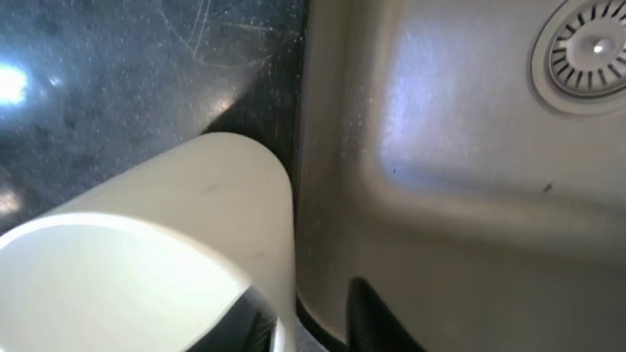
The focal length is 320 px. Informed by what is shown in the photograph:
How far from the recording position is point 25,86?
0.493ft

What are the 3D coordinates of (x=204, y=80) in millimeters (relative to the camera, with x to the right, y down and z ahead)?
(-45, -41, 134)

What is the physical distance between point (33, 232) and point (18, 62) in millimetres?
122

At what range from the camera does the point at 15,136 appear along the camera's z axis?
16.5 centimetres

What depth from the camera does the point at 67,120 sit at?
15.5 cm

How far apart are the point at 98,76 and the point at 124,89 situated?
0.013 m

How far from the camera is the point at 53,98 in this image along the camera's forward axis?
0.494ft

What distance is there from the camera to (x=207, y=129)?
0.144 m

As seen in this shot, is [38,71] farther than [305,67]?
Yes

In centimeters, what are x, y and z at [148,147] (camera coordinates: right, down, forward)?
(-7.9, -1.5, 15.4)

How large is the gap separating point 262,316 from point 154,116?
0.116 m

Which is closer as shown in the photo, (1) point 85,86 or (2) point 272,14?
(2) point 272,14

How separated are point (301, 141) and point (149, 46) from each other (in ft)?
0.242

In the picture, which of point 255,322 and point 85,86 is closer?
point 255,322

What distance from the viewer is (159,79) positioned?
5.40 inches

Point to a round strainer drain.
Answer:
[587,49]

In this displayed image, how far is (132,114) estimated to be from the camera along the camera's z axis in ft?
0.483

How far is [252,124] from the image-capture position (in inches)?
5.46
